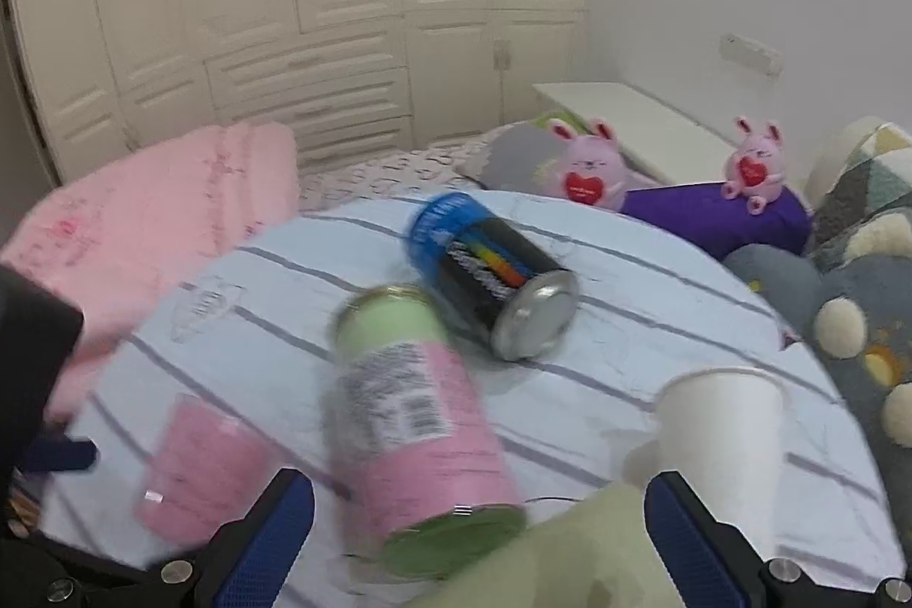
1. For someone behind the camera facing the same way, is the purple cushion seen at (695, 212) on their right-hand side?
Yes.
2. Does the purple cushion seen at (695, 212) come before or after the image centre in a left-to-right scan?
After.
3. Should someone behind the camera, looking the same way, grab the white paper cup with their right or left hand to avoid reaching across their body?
Right.
